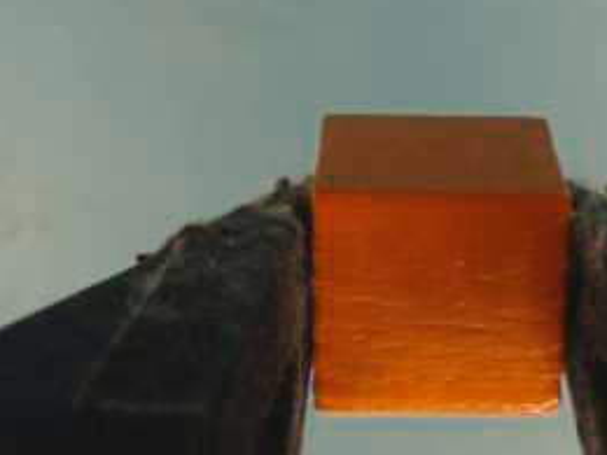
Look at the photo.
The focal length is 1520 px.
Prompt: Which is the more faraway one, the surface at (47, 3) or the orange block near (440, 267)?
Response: The surface at (47, 3).

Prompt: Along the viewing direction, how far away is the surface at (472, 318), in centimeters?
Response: 13.8 centimeters.

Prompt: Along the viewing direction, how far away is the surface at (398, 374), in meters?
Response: 0.142 meters.

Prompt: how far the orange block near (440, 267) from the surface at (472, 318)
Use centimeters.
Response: 0.6 centimeters.

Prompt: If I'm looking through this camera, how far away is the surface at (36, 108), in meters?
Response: 0.432 meters.

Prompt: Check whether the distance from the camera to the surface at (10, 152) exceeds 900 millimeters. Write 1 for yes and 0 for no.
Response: 0

